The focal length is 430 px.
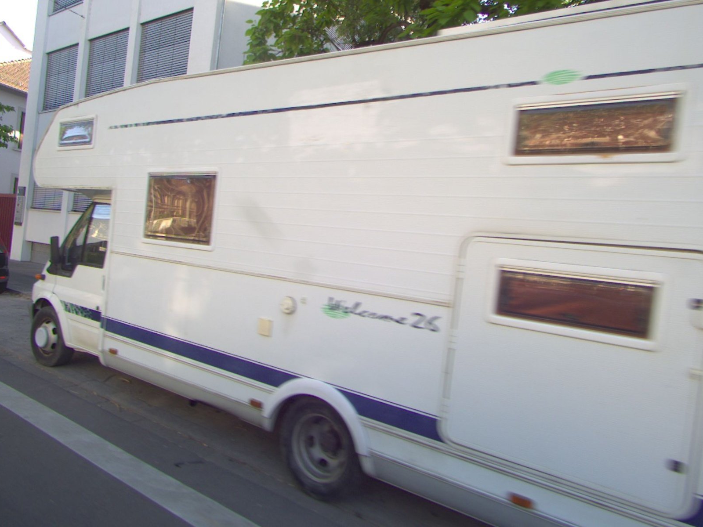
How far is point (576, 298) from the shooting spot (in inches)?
81.6

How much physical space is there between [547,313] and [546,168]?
693mm

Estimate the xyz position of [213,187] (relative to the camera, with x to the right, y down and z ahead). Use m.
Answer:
(-1.07, -0.56, 3.39)

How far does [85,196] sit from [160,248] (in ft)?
5.23

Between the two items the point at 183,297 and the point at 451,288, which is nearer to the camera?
the point at 451,288

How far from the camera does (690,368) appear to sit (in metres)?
1.80

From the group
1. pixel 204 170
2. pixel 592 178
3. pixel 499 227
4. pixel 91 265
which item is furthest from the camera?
pixel 91 265

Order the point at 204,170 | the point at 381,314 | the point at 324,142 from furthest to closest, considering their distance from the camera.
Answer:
the point at 204,170
the point at 324,142
the point at 381,314

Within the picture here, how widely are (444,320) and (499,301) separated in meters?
0.31

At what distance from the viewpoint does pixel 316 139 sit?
2886 millimetres

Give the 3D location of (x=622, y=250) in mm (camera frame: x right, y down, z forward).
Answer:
(1233, -58, 1963)

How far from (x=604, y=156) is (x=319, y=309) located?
1769 mm

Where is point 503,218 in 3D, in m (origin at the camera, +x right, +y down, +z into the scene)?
(0.79, -0.23, 2.26)

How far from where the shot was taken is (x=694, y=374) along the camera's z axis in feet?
5.85

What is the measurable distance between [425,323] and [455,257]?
391 millimetres

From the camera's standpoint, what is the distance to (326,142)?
2852mm

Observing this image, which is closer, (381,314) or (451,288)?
(451,288)

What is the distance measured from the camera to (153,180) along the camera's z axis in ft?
12.6

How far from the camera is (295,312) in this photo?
114 inches

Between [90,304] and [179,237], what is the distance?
1.63 meters

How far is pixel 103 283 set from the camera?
4.41m

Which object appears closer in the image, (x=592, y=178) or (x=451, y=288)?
(x=592, y=178)

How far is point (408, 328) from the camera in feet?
8.15
